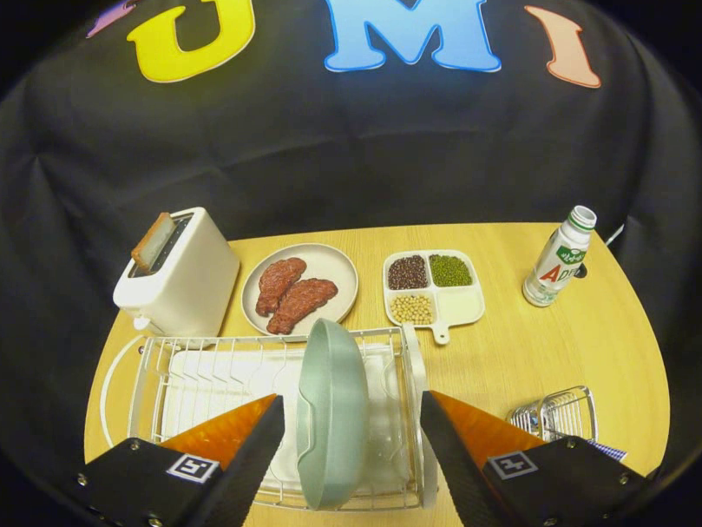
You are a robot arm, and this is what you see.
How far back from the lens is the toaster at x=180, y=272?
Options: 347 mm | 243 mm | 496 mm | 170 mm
347 mm
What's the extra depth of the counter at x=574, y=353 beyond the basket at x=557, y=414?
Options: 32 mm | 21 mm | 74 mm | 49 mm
74 mm
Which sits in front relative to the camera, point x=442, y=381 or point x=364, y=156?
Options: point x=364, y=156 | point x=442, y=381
point x=442, y=381
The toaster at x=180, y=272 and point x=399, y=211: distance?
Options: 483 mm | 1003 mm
483 mm
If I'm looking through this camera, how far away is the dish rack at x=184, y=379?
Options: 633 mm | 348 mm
348 mm
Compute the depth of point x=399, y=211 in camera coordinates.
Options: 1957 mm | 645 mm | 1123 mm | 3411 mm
645 mm
